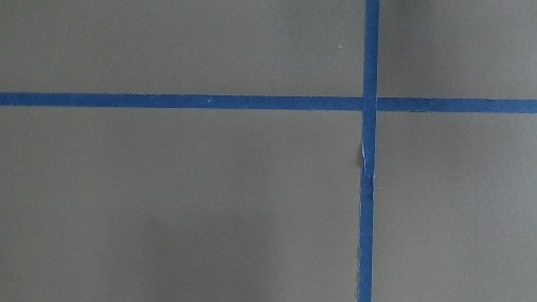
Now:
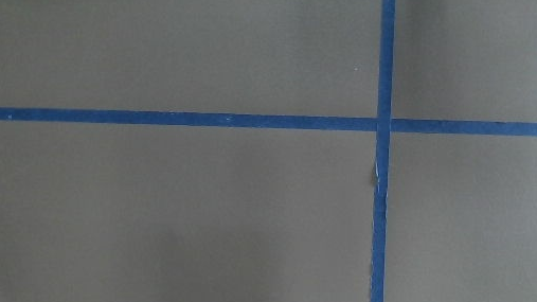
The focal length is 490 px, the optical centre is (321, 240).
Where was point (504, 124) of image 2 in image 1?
[493, 101]
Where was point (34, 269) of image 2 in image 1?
[14, 258]
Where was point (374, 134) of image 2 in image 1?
[360, 113]
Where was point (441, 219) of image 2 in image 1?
[429, 200]
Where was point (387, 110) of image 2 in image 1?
[372, 89]
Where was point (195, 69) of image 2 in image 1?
[174, 49]
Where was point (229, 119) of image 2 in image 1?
[210, 100]
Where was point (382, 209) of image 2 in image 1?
[370, 191]
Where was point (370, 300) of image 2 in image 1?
[358, 284]
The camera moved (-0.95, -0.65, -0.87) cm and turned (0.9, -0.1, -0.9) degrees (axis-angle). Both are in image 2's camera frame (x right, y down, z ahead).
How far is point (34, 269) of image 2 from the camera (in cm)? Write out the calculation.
Same point in image 1: (14, 258)
Lens distortion: small
With the camera's turn undone = (14, 258) rotated by (-0.9, 0.1, 0.9) degrees = (15, 261)
Disparity in x = 15 - 34 = -19 px
Pixels from centre = 15 - 321 = -306 px
Depth = (focal length * move right - pixels from centre * move ahead) / disparity = (490 * (-0.95) - (-306) * (-0.87)) / (-19) = (-465.5 - 266.22) / (-19) = -731.72 / (-19) = 38.5 cm
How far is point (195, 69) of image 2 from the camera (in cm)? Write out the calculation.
Same point in image 1: (174, 49)
Lens distortion: small
With the camera's turn undone = (174, 49) rotated by (-0.9, 0.1, 0.9) degrees = (179, 56)
Disparity in x = 179 - 195 = -16 px
Pixels from centre = 179 - 321 = -142 px
Depth = (focal length * move right - pixels from centre * move ahead) / disparity = (490 * (-0.95) - (-142) * (-0.87)) / (-16) = (-465.5 - 123.54) / (-16) = -589.04 / (-16) = 36.8 cm
